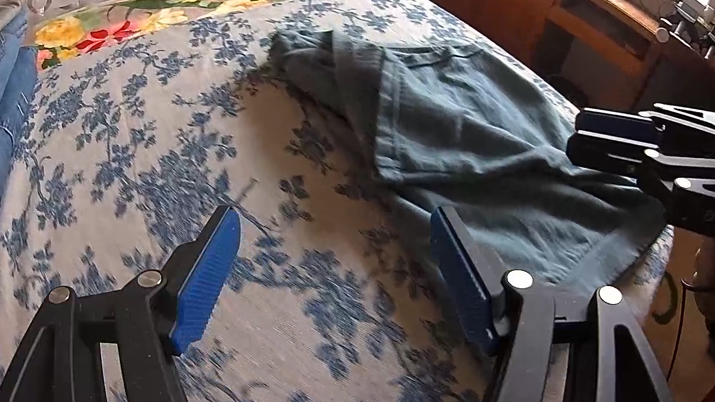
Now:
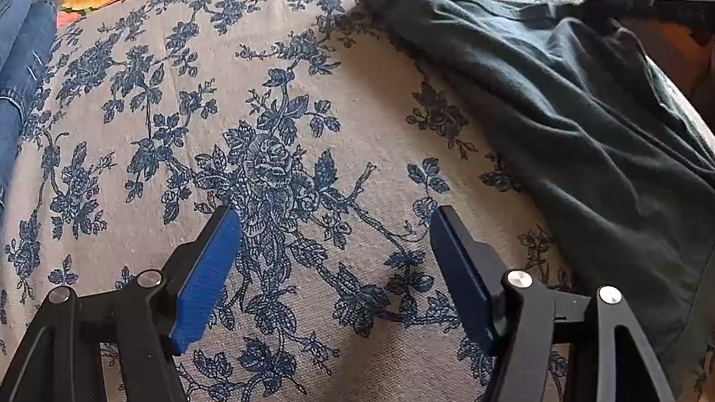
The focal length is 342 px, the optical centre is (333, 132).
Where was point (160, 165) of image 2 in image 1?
[115, 180]
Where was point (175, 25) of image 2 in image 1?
[130, 77]
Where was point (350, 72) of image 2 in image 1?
[250, 115]
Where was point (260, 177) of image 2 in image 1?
[179, 187]
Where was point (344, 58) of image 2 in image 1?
[248, 104]
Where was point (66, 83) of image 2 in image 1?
[47, 119]
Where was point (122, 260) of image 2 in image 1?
[87, 242]
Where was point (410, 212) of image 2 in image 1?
[276, 211]
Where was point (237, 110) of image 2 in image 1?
[168, 143]
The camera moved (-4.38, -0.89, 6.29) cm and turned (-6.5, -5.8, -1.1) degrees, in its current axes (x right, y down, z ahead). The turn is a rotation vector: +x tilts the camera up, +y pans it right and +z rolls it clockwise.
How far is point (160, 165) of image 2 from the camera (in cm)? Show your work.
Match in image 1: (115, 180)
Lens distortion: too large to triangulate
Depth ≈ 14.2 cm
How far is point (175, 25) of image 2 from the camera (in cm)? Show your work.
Match in image 1: (130, 77)
Lens distortion: too large to triangulate
Depth ≈ 21.5 cm
